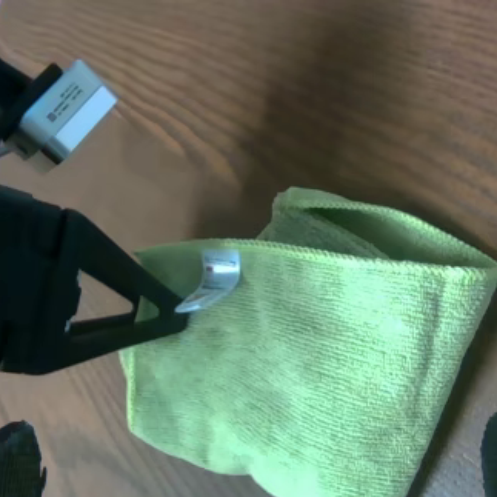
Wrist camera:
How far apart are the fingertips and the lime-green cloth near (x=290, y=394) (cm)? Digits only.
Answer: 13.6
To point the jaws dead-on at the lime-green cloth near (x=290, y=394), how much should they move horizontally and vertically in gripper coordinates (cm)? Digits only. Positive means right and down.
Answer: [1.8, 7.4]
